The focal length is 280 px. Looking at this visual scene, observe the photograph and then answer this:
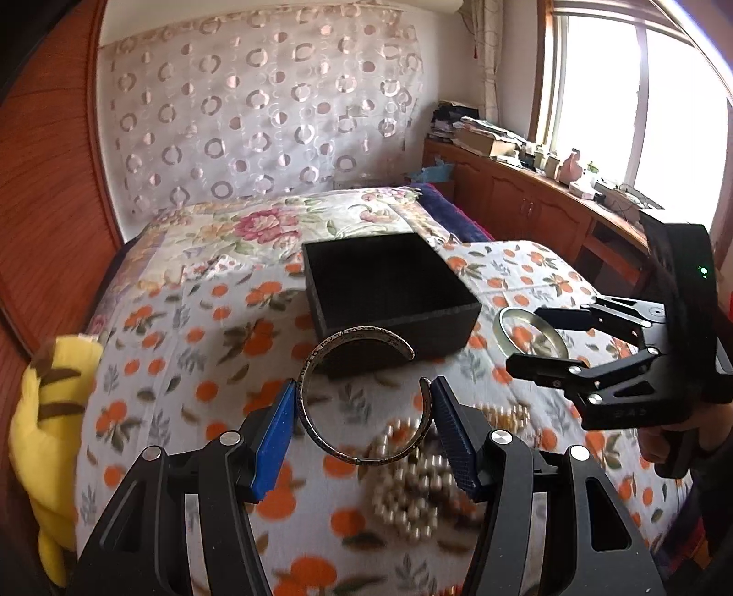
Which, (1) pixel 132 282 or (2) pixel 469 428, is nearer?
(2) pixel 469 428

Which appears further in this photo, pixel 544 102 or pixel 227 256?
pixel 544 102

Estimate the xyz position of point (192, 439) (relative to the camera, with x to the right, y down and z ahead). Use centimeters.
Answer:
(-13.2, 9.7, 16.8)

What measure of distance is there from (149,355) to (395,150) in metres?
2.187

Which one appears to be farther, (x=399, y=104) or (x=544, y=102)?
(x=399, y=104)

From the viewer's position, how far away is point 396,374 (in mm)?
228

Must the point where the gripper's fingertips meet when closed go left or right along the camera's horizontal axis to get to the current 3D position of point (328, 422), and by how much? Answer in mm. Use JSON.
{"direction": "left", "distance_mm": 27}

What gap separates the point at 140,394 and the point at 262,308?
0.515 feet

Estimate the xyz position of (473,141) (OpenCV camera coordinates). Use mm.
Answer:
(714, -1134, 1531)

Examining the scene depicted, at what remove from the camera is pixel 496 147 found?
4.606 feet

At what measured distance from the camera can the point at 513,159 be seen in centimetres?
141.3

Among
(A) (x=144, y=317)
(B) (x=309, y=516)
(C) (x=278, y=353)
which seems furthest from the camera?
(A) (x=144, y=317)

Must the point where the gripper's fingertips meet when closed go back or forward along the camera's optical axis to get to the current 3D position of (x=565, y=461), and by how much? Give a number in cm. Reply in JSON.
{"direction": "back", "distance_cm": 7.1}

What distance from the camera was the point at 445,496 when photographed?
0.145m

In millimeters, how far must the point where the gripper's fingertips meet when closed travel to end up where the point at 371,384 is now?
92

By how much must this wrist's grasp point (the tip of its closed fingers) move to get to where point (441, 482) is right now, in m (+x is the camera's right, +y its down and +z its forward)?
(0.047, 0.071, 0.018)

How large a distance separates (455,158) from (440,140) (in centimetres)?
28.9

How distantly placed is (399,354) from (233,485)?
0.175 metres

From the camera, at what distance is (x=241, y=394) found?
204 millimetres

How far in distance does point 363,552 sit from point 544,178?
174.7cm

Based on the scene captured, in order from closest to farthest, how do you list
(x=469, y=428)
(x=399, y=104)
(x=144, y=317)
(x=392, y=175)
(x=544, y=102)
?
(x=469, y=428) → (x=144, y=317) → (x=544, y=102) → (x=399, y=104) → (x=392, y=175)

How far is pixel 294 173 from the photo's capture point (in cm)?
184.9

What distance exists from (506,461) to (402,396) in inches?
6.03

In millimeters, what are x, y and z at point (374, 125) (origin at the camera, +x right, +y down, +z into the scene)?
(65, -1380, 1760)

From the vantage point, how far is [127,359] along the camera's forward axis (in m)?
0.212

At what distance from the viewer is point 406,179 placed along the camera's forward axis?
6.607ft

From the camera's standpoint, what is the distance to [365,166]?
6.422ft
